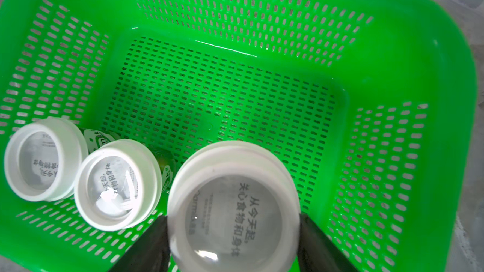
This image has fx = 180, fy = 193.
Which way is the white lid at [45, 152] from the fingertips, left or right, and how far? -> 17.5 cm left.
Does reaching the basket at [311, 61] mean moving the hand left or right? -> Right.
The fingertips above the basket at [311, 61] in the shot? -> No.
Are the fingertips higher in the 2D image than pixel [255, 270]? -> Yes.
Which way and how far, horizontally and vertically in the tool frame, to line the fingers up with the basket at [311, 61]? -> 8.7 cm right, 5.0 cm up.
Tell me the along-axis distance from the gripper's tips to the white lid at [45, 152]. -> 7.5 cm.
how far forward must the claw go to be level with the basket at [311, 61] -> 15.5 cm.
